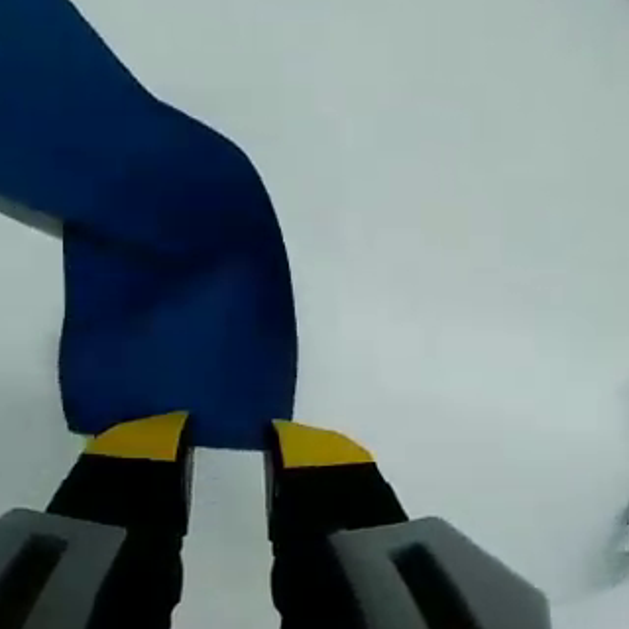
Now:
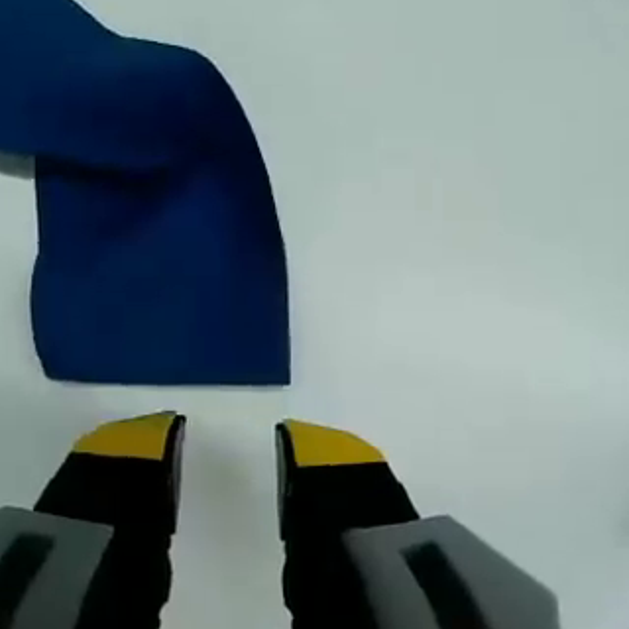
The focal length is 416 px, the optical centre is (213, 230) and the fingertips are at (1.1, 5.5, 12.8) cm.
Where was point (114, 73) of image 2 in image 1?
[144, 143]
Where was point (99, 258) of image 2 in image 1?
[125, 324]
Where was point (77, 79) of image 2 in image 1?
[108, 142]
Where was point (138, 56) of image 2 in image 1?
[170, 125]
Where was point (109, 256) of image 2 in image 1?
[133, 323]
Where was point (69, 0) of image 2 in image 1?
[103, 46]
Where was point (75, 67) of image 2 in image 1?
[104, 128]
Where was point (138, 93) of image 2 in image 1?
[168, 168]
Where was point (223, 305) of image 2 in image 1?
[235, 373]
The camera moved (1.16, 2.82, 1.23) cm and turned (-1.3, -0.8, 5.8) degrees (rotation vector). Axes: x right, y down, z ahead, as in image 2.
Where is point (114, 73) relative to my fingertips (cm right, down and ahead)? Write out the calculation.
Same point in image 1: (144, 143)
Lens distortion: too large to triangulate
Estimated depth ≈ 17.5 cm
Right of the camera ≈ -4.5 cm
Down from the camera ≈ -7.1 cm
From the fingertips = (right, down, depth) - fingertips = (-4.5, -7.1, 17.5) - (1.1, 5.5, 12.8) = (-5.6, -12.6, 4.7) cm
Between the fingers? no
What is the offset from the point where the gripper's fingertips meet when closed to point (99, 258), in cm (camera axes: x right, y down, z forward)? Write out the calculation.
Same point in image 1: (125, 324)
Lens distortion: small
Without the rotation = (125, 324) rotated by (1.3, 0.8, -5.8) degrees = (141, 322)
Disparity in y = 322 - 258 = 64 px
Pixels from centre = 322 - 230 = 92 px
Depth = (focal length · move down - pixels from centre · move ahead) / disparity = (416 · 2.82 - 92 · 1.23) / 64 = (1173.12 - 113.16) / 64 = 1059.96 / 64 = 16.6 cm
Right of the camera ≈ -4.7 cm
Down from the camera ≈ 1.2 cm
From the fingertips = (right, down, depth) - fingertips = (-4.7, 1.2, 16.6) - (1.1, 5.5, 12.8) = (-5.8, -4.3, 3.8) cm
Between the fingers? no
